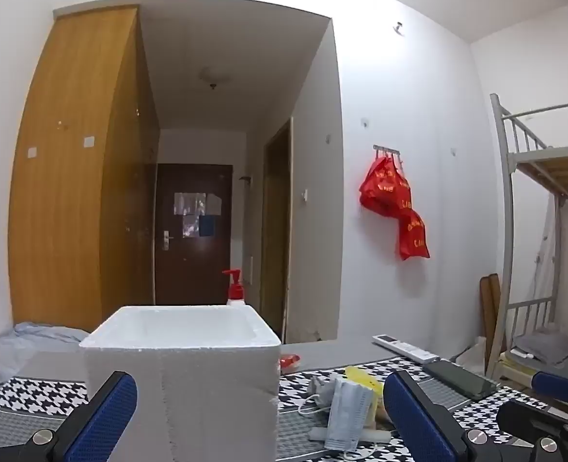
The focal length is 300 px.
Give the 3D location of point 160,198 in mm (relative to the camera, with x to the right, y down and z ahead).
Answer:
(-1610, -477, 3716)

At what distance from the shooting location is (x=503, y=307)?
1.180 m

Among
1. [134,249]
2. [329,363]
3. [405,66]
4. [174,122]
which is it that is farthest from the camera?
[174,122]

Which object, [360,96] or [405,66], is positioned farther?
[405,66]

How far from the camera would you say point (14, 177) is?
1.112 m

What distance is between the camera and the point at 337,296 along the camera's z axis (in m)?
1.601

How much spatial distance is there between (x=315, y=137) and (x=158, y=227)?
2591 mm

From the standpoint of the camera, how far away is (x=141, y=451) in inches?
7.63

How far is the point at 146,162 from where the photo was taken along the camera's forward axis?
2752 mm

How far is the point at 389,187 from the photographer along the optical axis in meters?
1.540

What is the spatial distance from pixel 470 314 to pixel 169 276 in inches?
136.45

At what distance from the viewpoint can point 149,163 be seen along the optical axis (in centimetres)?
305.0

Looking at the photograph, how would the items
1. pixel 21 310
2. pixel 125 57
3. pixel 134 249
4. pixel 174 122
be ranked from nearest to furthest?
pixel 21 310 → pixel 125 57 → pixel 134 249 → pixel 174 122

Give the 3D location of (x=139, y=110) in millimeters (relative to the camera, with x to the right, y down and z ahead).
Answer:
(-1151, -1051, 2145)

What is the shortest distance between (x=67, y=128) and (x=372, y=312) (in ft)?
6.536

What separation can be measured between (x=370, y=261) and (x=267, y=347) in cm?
147.5

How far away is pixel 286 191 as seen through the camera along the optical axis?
117.47 inches

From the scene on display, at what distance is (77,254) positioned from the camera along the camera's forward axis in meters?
1.240

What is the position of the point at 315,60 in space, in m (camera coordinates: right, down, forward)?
(0.249, -1.269, 1.952)

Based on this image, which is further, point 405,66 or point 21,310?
point 405,66

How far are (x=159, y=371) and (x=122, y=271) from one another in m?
1.879

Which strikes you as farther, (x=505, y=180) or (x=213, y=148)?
(x=213, y=148)

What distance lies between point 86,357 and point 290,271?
2141mm
